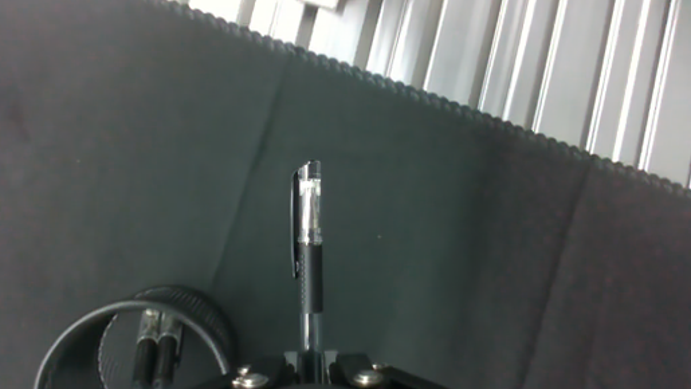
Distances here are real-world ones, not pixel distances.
Work out how far the spot at column 238, row 197 is from the spot at column 553, row 126. Tell me briefly.
=> They're about 21.3 cm apart.
Work out how far the spot at column 94, row 27 is from the spot at column 27, row 377. Tell me briefly.
=> They're about 21.3 cm apart.
Work out how far the spot at column 656, row 270 is from the spot at column 549, row 172. Tell me briefly.
=> They're about 9.7 cm apart.
Compute the depth of the spot at column 688, row 48 in camera coordinates. Tell me briefly.
=> I'd estimate 42.7 cm.
depth of the spot at column 553, row 126
Tell me briefly.
=> About 40.9 cm.
Is the spot at column 238, row 197 out past 61 cm from the camera? Return a boolean.
=> false
